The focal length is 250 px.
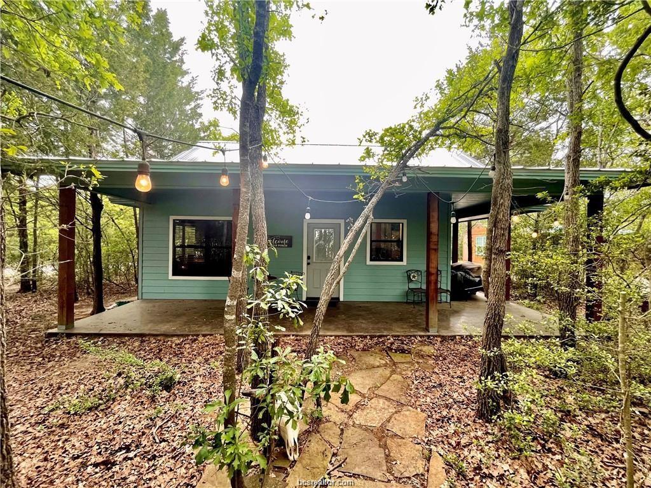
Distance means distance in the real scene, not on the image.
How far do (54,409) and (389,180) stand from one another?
4.10 meters

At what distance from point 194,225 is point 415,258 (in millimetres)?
5529

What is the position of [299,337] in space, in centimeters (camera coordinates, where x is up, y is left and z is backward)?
(-148, 42, -386)

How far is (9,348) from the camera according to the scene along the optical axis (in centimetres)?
358

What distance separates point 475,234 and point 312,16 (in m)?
16.4

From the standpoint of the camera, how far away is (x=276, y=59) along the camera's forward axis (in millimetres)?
2672

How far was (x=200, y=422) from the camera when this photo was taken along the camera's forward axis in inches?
85.7

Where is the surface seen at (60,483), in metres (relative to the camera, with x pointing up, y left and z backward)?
(-1.63, 1.80, -1.67)

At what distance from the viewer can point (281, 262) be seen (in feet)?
19.8

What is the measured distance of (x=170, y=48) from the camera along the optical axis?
9.05 m

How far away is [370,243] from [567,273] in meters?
3.79

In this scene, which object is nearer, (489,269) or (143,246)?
(489,269)

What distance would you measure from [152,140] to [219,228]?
582 cm

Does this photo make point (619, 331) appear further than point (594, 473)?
No

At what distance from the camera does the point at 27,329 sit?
14.0ft

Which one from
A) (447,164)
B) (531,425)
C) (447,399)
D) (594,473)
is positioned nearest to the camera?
(594,473)

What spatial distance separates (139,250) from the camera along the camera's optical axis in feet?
19.6

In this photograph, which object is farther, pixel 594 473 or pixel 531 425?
pixel 531 425

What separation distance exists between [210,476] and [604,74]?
4.87 m

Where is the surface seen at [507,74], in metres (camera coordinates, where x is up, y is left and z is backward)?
(1.46, -1.56, -2.11)

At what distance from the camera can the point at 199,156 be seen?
622 cm

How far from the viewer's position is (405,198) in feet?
19.2

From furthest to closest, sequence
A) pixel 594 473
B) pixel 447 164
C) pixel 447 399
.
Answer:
pixel 447 164 > pixel 447 399 > pixel 594 473
